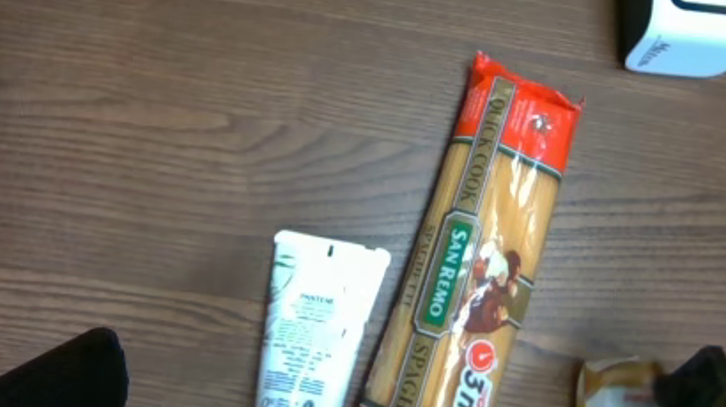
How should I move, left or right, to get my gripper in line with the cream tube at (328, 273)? Left
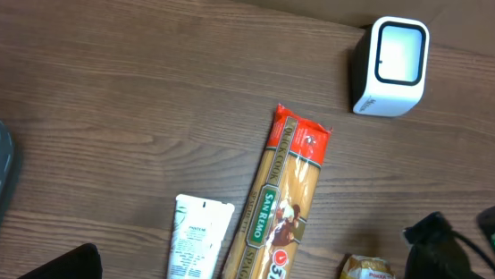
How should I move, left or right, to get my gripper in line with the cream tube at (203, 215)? Left
